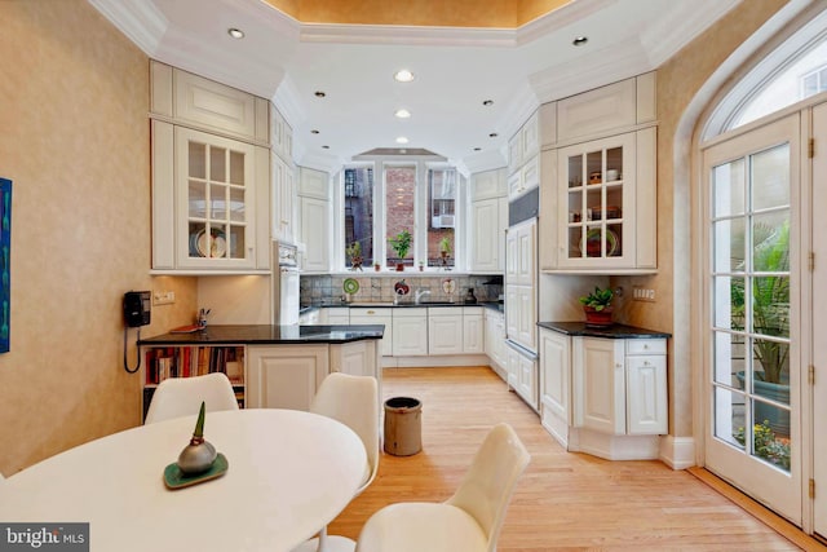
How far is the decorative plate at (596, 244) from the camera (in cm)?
302.3
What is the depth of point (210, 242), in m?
2.891
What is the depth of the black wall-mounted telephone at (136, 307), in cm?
241.6
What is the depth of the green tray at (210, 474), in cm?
116.9
